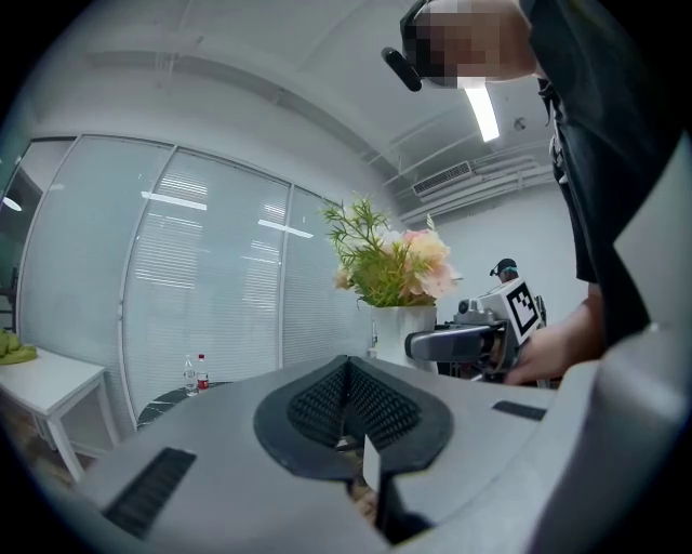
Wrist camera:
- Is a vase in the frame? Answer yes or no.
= Yes.
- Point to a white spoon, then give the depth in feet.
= Not in this picture.
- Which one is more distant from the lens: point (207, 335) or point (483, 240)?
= point (483, 240)
